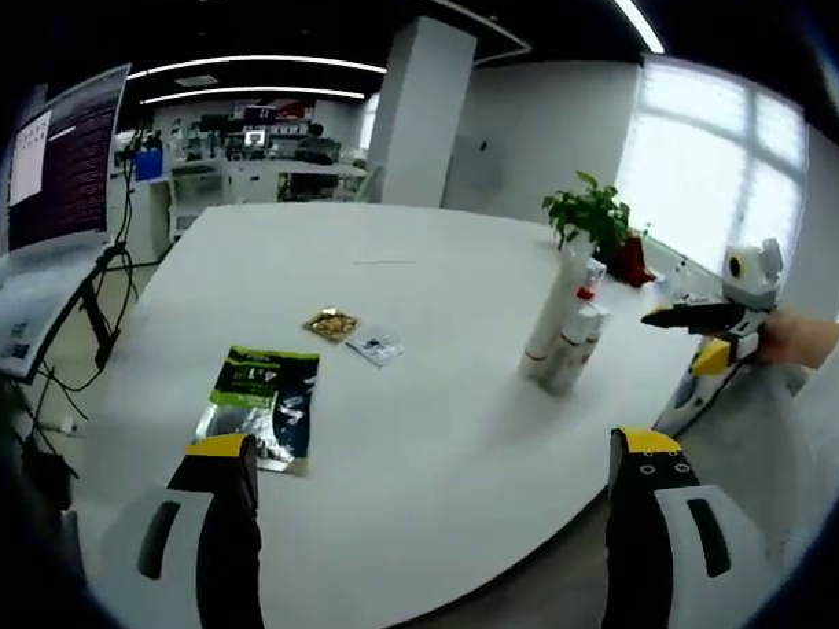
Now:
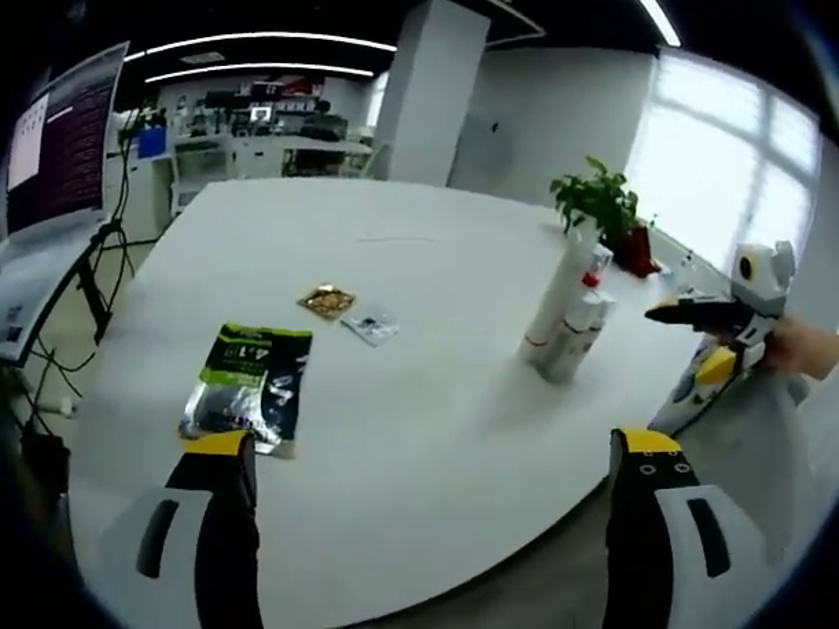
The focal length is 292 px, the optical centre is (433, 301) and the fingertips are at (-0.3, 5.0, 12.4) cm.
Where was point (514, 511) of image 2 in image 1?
[520, 519]
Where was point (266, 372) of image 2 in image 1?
[276, 393]
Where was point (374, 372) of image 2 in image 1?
[380, 392]
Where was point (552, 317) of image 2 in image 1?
[550, 332]
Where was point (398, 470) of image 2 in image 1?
[408, 484]
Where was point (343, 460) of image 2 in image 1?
[355, 476]
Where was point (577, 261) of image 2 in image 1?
[571, 276]
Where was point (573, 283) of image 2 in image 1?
[568, 297]
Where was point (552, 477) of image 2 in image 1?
[555, 485]
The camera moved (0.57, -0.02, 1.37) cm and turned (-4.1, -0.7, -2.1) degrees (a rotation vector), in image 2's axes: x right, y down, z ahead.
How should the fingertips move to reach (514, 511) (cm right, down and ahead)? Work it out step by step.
Match in image 1: (520, 519)
Lens distortion: too large to triangulate
Depth by eye ≈ 19.5 cm
Right of the camera ≈ 6.9 cm
Down from the camera ≈ 17.9 cm
Offset = (right, down, depth) - fingertips = (6.9, 17.9, 19.5) - (-0.3, 5.0, 12.4) = (7.2, 12.9, 7.1) cm
Between the fingers? no
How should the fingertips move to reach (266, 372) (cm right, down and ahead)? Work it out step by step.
Match in image 1: (276, 393)
Lens distortion: significant, but it mostly cancels in the depth
With the camera's turn undone = (276, 393) rotated by (4.1, 0.7, 2.1) degrees = (281, 364)
Parallax in x = 281 - 266 = 15 px
Pixels from centre = 281 - 433 = -152 px
Depth = (focal length × move right - pixels from centre × move ahead) / parallax = (292 × 0.57 - (-152) × 1.37) / 15 = (166.44 - (-208.24)) / 15 = 374.68 / 15 = 25.0 cm
Right of the camera ≈ -16.7 cm
Down from the camera ≈ 7.0 cm
Offset = (right, down, depth) - fingertips = (-16.7, 7.0, 25.0) - (-0.3, 5.0, 12.4) = (-16.4, 2.0, 12.6) cm
Between the fingers? no
